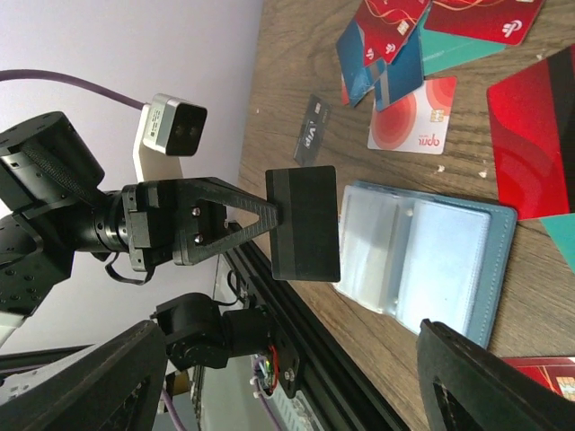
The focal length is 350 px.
Prompt: The black card at column 318, row 111 stays put; to reach it, must the glossy red card at column 504, row 21 move farther from the camera or closer to it?
[a] closer [b] farther
Response: b

Prompt: gripper needs to avoid the card holder at column 418, row 262 — move left or right?
[a] left [b] right
Response: a

Prompt: Toward the black card at column 318, row 111, does the card holder at column 418, row 262 need to move up or down in the image?
[a] up [b] down
Response: a

Prompt: In the camera view, which way is the black card at column 318, row 111 from the glossy red card at column 504, row 21: left or right?
[a] left [b] right
Response: a

Prompt: The black card at column 318, row 111 doesn't move, so does the card holder at column 418, row 262 have to travel farther from the camera or closer to the camera to get to it?
[a] farther [b] closer
Response: a

